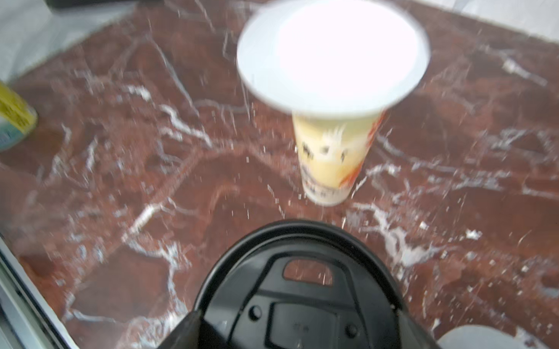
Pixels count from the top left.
Need depth of the surface at [339, 230] from the camera. Give it in cm.
That's 10 cm.
Need depth of the black lid at [295, 325] from the camera. Give it in cm.
That's 9 cm.
Need depth of the surface at [302, 99] from the camera. Give it in cm.
That's 14 cm.
Need depth of the surface at [368, 245] from the camera. Give it in cm.
That's 27 cm.
